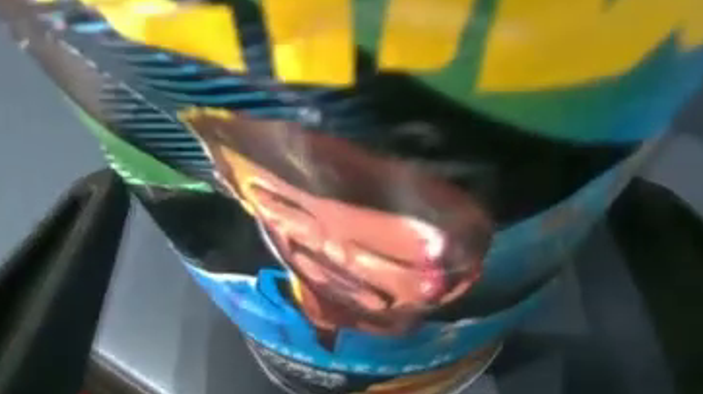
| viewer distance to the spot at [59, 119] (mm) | 191 |
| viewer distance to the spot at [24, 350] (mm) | 77 |
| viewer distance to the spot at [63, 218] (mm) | 99 |
